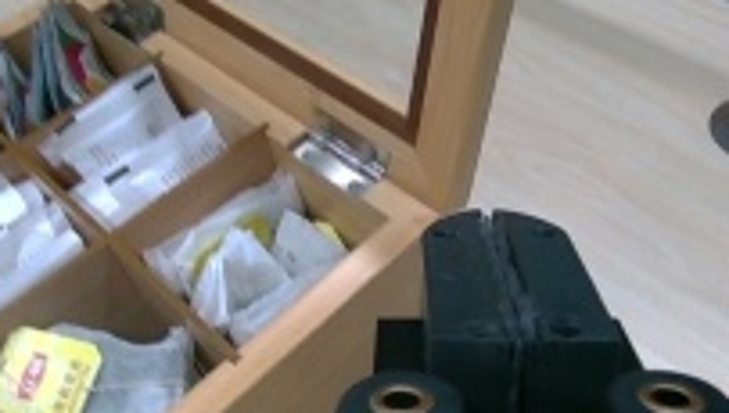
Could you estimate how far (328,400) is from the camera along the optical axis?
0.27m

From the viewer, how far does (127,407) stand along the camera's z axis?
0.811ft

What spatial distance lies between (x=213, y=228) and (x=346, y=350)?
0.218ft

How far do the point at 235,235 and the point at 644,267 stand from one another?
0.17 meters

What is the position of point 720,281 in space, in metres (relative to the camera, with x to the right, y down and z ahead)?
(0.149, 0.031, 0.315)

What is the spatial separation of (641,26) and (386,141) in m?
0.23

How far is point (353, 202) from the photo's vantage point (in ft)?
0.90

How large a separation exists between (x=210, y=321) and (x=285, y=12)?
11.9 centimetres

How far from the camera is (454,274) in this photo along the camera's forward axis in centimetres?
9.4

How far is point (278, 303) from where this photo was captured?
25.9 cm

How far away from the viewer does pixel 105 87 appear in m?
0.32

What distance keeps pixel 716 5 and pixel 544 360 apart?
42.1 centimetres

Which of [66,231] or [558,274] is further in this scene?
[66,231]

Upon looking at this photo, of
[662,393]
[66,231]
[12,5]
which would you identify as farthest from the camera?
[12,5]

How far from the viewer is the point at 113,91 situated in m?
0.32

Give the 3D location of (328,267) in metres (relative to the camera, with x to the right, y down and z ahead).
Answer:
(-0.012, 0.021, 0.270)

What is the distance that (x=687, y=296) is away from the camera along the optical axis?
0.31 meters

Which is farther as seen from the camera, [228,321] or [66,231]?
[66,231]

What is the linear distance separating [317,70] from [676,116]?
0.638 ft

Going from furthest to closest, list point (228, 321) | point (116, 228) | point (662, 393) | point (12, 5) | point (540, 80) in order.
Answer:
point (12, 5), point (540, 80), point (116, 228), point (228, 321), point (662, 393)

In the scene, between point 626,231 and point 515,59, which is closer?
point 626,231

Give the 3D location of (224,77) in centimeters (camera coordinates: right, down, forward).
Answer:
(-5.5, -5.2, 31.9)

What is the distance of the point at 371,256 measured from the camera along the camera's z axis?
25.2cm
